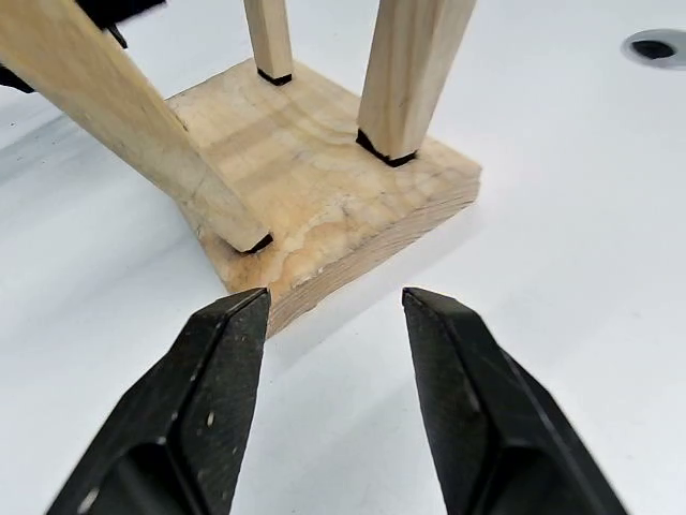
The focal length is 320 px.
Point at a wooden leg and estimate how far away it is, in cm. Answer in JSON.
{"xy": [418, 32], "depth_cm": 12.7}
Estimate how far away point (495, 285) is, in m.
0.16
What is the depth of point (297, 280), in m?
0.15
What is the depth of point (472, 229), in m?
0.18
